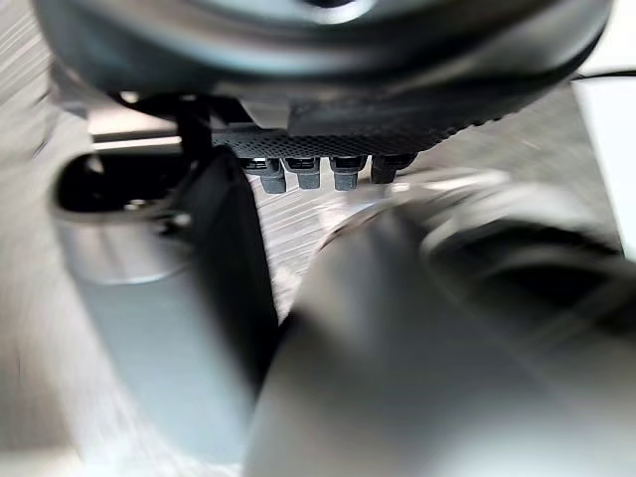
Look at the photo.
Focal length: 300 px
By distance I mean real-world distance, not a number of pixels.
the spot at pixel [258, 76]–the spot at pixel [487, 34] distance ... 0.03 metres
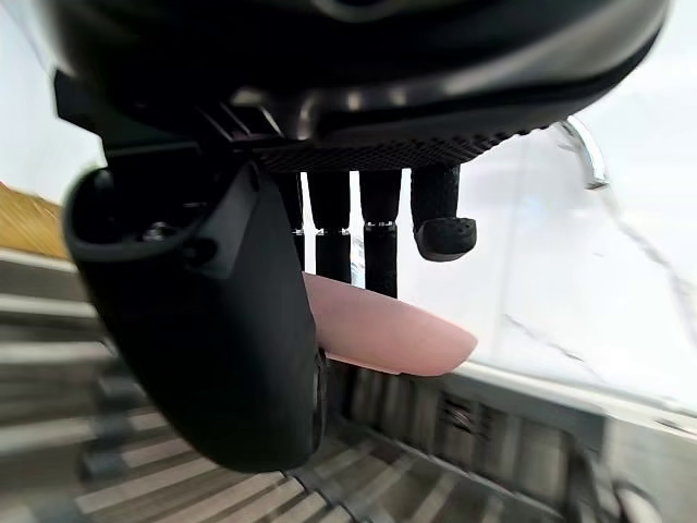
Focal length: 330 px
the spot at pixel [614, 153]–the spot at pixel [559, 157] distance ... 0.06 metres
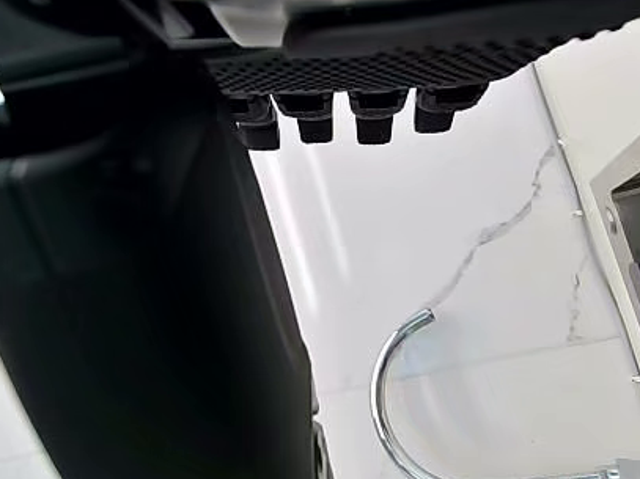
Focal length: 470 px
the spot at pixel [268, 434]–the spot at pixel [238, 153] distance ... 0.04 metres
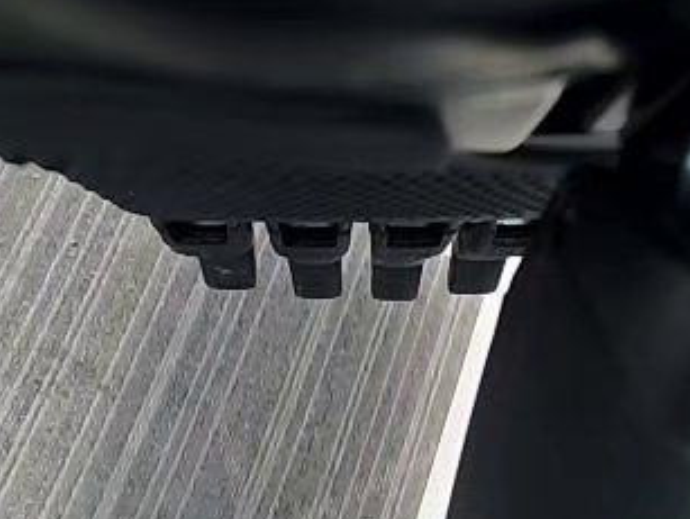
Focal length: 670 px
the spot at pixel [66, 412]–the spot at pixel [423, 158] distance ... 0.59 metres
